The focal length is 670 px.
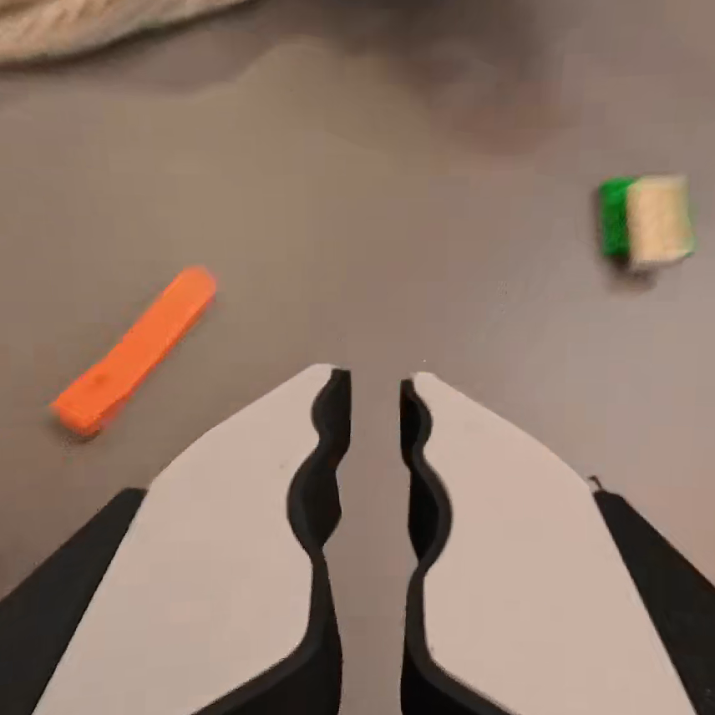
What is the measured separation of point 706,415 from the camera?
0.245 meters

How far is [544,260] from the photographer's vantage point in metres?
0.267

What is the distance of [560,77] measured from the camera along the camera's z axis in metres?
0.299

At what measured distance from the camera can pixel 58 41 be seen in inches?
11.16

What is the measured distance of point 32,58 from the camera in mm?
291

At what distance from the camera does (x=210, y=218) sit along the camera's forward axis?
0.272 meters

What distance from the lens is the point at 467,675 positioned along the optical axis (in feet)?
0.216

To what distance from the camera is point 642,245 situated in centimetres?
25.2
